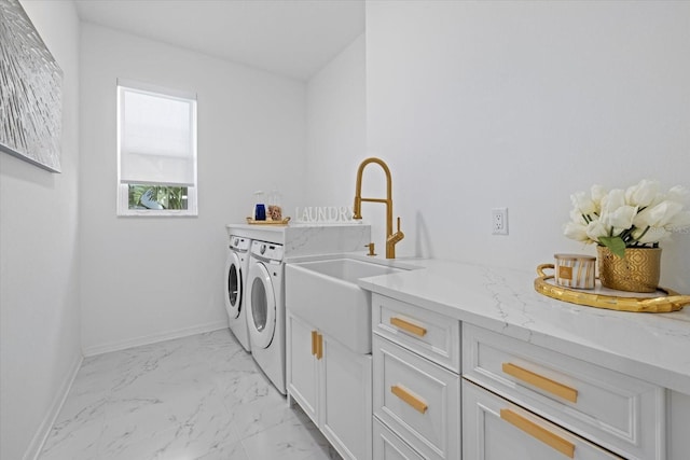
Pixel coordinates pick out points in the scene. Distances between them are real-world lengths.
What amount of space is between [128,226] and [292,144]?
1.75 m

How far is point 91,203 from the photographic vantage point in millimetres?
2416

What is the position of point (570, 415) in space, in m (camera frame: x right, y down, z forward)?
(0.43, 0.35, 0.58)

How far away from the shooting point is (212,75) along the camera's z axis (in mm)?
2916

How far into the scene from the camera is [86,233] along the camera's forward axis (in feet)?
7.88

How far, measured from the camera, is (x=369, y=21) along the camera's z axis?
2.12 metres

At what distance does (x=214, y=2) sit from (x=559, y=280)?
271cm

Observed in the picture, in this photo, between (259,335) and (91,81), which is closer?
(259,335)

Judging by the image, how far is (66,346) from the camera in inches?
76.2

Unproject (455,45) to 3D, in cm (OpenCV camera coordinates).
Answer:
(56, -94, 156)

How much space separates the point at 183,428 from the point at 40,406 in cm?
65

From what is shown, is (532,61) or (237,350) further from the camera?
(237,350)

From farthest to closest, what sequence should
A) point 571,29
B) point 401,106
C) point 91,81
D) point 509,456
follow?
point 91,81, point 401,106, point 571,29, point 509,456

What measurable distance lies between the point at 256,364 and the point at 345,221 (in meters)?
1.31

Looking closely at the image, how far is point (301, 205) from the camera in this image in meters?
3.45

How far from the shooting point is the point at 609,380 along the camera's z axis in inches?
20.7

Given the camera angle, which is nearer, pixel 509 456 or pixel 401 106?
pixel 509 456

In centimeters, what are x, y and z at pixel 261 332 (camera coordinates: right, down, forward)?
(-54, 67, 199)

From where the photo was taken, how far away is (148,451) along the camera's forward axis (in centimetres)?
142

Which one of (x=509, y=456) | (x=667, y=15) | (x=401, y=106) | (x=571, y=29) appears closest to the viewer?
(x=509, y=456)

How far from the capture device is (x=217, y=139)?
9.62ft

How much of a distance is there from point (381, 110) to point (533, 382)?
1.82 meters

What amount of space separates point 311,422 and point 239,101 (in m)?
2.86
